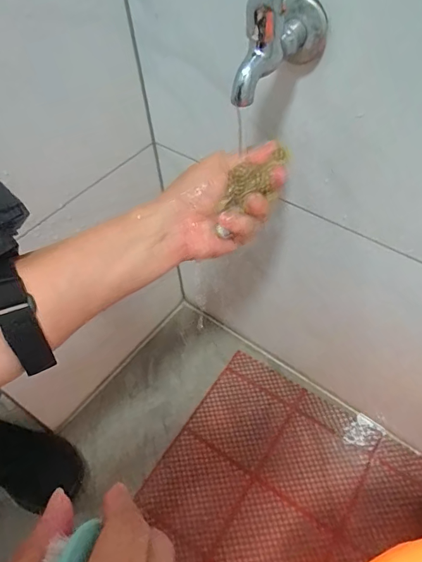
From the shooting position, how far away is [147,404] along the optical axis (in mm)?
726

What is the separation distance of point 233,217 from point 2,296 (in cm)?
19.2

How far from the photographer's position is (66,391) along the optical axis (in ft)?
2.172

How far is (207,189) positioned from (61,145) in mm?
219

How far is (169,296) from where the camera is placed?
79.0cm

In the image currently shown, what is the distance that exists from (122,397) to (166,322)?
0.557ft

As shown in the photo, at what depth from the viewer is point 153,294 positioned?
748 mm

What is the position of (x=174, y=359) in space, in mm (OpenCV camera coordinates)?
(-70, 152, 772)

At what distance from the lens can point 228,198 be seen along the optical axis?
34.7 cm

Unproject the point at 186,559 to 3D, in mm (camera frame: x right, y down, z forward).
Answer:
(-36, 415, 594)

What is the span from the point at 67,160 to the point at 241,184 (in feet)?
0.793

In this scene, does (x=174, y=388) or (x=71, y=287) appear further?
(x=174, y=388)

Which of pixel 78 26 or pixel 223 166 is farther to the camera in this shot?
pixel 78 26

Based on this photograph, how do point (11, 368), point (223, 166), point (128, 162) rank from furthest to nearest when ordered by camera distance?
point (128, 162)
point (223, 166)
point (11, 368)

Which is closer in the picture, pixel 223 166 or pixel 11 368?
pixel 11 368

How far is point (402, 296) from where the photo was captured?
500mm

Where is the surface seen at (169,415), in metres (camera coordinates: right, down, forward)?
(-0.074, 0.242, 0.716)

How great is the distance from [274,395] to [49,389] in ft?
1.268

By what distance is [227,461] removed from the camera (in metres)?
0.671

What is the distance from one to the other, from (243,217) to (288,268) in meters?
0.240

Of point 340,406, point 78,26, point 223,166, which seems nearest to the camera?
point 223,166

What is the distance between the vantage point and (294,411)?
709 mm

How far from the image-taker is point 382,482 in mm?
640
